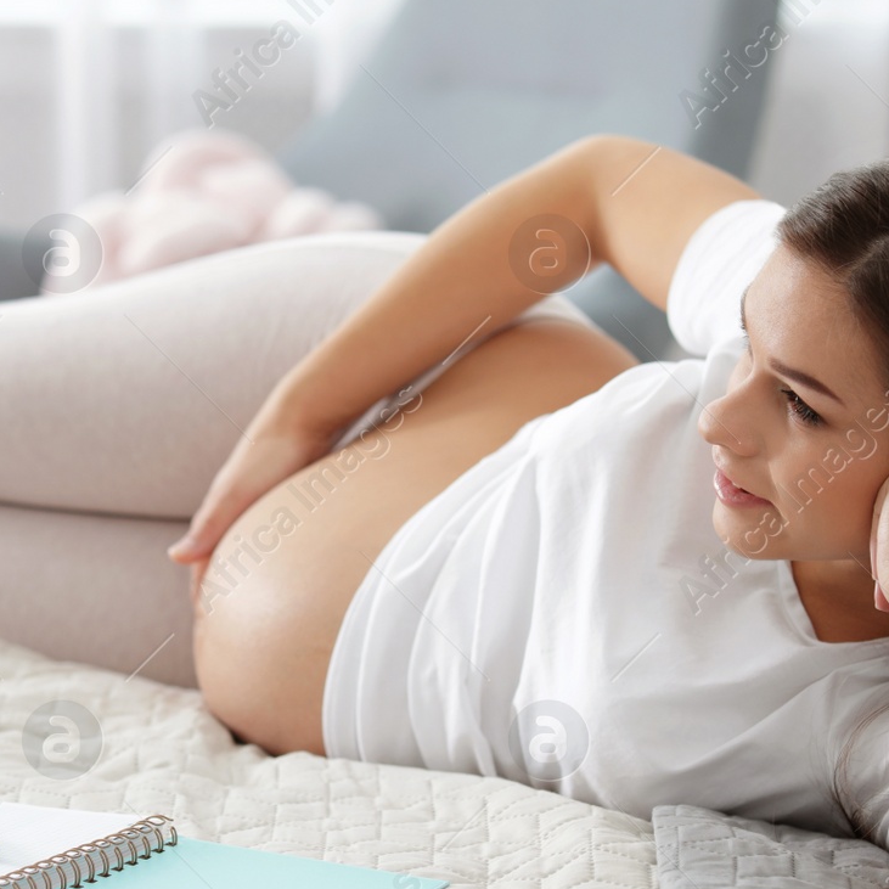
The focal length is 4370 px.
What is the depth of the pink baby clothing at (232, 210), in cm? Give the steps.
Edge pixels: (43, 286), (378, 216)
Actual span ≈ 35.7 cm
Span in the image = √((378 - 43)² + (286 - 216)²) = 342 px
Depth = focal length × actual span / span in the image = 4370 × 35.7 / 342 = 456.2 cm
